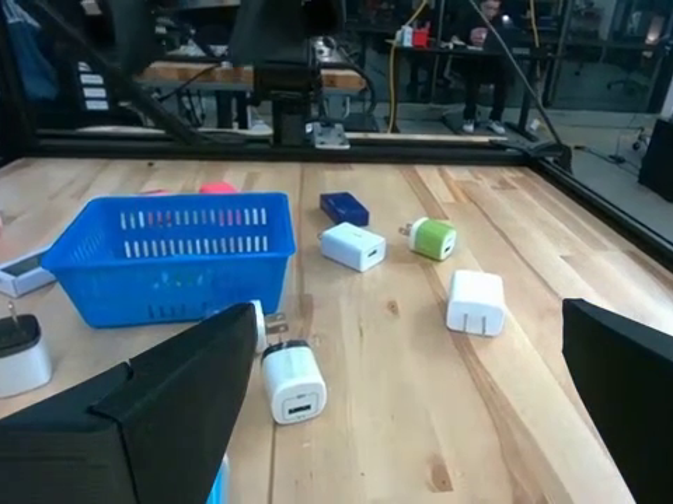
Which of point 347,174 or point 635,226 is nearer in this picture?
point 635,226

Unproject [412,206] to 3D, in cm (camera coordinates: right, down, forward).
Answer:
(9.1, -5.4, 53.4)

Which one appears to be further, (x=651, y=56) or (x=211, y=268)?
(x=651, y=56)

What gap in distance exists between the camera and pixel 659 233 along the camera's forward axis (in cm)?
44.3

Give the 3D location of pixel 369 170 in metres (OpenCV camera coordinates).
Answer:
(0.048, -0.116, 0.646)

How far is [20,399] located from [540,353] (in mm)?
321

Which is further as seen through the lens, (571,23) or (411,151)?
(571,23)

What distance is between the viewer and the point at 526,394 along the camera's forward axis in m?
0.277

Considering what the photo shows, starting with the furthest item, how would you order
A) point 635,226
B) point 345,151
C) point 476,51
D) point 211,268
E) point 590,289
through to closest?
point 476,51 → point 345,151 → point 635,226 → point 590,289 → point 211,268

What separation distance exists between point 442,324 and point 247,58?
0.223 meters

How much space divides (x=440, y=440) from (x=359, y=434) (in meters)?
0.045

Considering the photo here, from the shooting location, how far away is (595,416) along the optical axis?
0.294 ft

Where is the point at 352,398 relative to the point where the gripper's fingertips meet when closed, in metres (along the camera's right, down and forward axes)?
(-0.010, 0.070, 0.166)

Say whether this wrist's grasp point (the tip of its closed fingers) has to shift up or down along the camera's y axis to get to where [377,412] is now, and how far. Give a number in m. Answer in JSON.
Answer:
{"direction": "down", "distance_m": 0.076}

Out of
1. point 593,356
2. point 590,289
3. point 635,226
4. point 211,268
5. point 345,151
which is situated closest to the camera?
point 593,356

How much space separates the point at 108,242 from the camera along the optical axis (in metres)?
0.377

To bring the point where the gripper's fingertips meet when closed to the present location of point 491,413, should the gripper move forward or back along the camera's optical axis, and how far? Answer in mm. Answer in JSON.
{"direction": "forward", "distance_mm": 156}

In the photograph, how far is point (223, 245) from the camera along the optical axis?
0.405 metres

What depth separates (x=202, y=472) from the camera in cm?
8.3

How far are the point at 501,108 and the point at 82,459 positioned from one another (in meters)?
4.438

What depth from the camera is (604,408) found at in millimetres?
86

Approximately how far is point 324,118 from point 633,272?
480 millimetres

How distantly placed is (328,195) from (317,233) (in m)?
0.068

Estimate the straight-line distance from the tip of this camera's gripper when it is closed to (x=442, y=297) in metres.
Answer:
0.267

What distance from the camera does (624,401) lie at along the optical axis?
0.080m

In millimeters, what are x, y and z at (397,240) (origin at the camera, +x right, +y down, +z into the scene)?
(62, -12, 453)

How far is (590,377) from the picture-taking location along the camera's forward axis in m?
0.090
